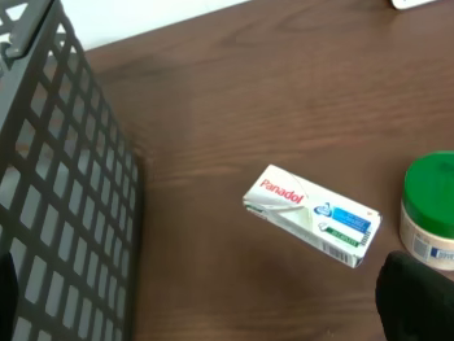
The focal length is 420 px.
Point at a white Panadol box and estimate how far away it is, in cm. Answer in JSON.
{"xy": [317, 214], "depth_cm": 38.8}
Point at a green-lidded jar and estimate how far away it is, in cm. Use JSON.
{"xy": [452, 196], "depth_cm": 30.6}
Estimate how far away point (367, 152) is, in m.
0.450
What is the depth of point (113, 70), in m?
0.696
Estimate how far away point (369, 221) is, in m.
0.367
